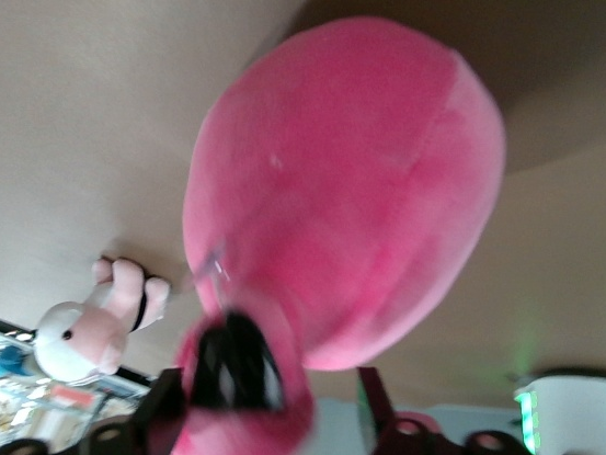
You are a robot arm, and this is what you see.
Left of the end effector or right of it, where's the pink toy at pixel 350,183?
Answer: right
